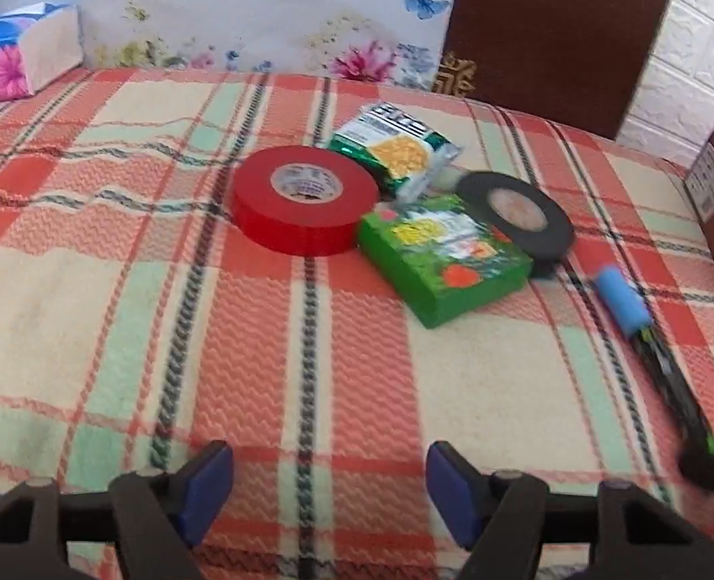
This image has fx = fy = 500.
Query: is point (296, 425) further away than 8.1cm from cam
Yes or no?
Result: yes
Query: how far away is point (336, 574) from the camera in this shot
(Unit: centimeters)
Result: It's roughly 13.3cm from the lens.
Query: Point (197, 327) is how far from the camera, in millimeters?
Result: That's 190mm.
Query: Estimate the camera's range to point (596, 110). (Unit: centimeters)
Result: Looks like 44.3cm.
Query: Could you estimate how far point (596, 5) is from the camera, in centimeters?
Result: Maybe 37.1cm.
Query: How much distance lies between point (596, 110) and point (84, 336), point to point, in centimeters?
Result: Around 48.4cm, point to point.
